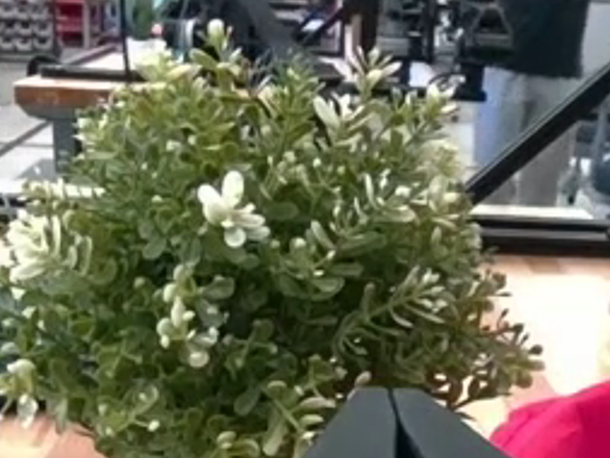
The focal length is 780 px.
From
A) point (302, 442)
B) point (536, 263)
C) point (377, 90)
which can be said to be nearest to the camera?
point (302, 442)

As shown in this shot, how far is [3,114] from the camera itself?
527.9cm

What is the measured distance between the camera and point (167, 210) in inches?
8.83

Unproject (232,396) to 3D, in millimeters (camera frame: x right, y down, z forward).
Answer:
(-20, 47, 219)

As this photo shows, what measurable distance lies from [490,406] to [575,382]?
7.7 centimetres

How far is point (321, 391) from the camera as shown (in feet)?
0.706

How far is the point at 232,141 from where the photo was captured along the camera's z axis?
0.781 ft

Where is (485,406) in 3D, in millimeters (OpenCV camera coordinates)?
(112, 110, 475)

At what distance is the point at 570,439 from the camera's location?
1.248ft

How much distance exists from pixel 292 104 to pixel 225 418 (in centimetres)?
9.9

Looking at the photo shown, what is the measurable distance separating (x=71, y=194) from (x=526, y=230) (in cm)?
62.0

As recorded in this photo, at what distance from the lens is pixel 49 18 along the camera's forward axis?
479.6cm

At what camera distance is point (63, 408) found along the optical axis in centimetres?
22.7

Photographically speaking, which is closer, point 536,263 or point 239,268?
point 239,268

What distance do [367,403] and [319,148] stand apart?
151 mm

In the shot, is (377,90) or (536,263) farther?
(536,263)

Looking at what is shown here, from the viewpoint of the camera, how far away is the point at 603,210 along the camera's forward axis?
822 millimetres

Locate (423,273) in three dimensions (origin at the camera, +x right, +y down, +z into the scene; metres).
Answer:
(0.034, 0.013, 0.225)

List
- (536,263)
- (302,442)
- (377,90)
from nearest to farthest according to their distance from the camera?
1. (302,442)
2. (377,90)
3. (536,263)

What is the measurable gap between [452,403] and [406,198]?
67 mm

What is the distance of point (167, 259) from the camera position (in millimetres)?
230

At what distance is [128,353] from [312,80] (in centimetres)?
10.3

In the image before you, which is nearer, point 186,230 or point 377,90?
point 186,230
